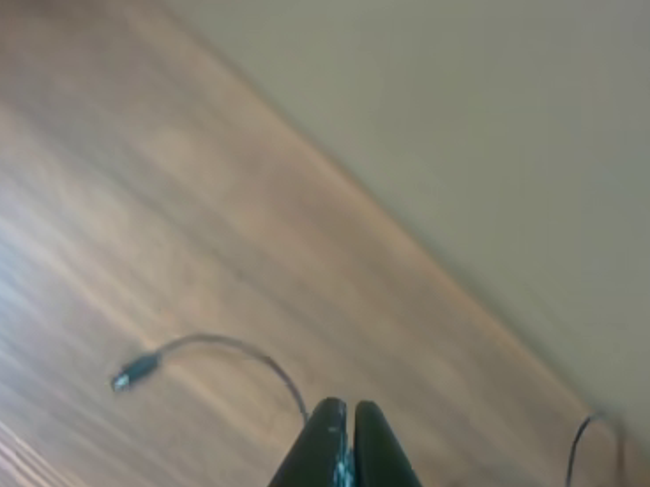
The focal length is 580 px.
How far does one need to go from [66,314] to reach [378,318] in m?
0.364

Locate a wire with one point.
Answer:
[131, 374]

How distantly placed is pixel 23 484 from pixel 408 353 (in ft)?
1.437

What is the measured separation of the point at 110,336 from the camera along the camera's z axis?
21.86 inches

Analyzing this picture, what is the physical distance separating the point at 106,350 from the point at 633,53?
0.595m

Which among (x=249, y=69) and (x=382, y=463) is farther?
(x=249, y=69)

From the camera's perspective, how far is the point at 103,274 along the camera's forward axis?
57.8 centimetres

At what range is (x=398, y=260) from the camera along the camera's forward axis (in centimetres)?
79.9

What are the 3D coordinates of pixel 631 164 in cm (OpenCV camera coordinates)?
(35.2, -9.0, 63.4)

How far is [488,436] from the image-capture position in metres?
0.742

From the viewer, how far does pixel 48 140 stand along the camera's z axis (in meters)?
0.609

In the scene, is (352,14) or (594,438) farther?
(594,438)

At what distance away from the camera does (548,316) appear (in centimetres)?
83.6

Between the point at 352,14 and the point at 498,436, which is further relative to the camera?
the point at 498,436

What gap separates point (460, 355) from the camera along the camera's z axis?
77.9 centimetres

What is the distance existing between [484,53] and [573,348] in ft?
1.572

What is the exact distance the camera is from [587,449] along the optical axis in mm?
831

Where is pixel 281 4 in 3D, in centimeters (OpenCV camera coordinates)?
(-5.3, -29.9, 70.7)
